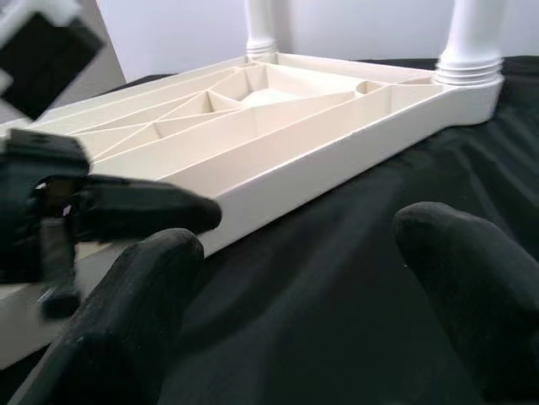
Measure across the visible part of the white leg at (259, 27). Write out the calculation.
True span ≈ 4.0 cm
Opposite edges: (247, 28), (272, 27)
Span in pixels = √((272 - 247)² + (28 - 27)²) = 25 px
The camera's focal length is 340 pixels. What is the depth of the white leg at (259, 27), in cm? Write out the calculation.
Distance from the camera = focal length · true span / span in pixels = 340 · 4.0 / 25 = 54.4 cm
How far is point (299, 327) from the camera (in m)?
0.18
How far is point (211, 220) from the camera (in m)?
0.18
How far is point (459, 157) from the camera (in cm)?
28.2
